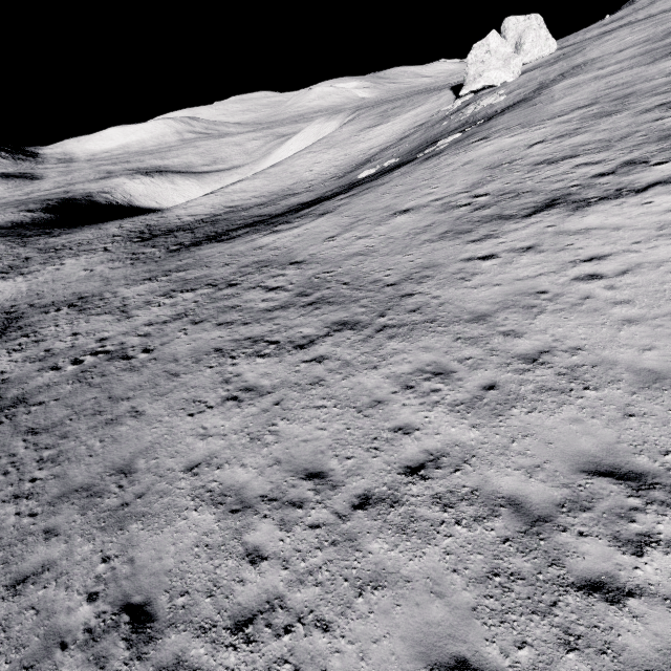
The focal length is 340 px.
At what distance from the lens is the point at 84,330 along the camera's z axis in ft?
63.8

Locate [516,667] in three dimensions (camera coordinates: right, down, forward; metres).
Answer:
(2.43, 4.46, 4.51)

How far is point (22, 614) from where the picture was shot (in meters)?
6.93

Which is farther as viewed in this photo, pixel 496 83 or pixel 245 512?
pixel 496 83

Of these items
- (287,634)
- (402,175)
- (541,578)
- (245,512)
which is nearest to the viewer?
(541,578)

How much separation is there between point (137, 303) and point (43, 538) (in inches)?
613

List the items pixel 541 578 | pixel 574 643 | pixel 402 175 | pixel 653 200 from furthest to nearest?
pixel 402 175
pixel 653 200
pixel 541 578
pixel 574 643

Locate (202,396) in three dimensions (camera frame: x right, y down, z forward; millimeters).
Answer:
(-4472, 2068, 11312)

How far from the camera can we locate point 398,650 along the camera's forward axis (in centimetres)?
497

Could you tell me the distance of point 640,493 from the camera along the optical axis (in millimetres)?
5602

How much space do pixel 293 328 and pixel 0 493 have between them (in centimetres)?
1022

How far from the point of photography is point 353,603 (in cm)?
559

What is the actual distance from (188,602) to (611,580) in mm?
7129

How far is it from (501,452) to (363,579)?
360 cm

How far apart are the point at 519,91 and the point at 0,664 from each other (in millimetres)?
47941

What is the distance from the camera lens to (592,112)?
1938 cm

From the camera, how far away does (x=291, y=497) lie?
24.4 feet

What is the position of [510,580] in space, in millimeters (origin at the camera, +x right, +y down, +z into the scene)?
(2728, 3825, 5242)

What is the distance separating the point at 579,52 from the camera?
38.9 meters

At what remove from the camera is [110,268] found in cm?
3253

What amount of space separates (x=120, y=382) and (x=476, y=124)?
114ft

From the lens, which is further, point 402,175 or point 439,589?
point 402,175

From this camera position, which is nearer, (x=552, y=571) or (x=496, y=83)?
(x=552, y=571)
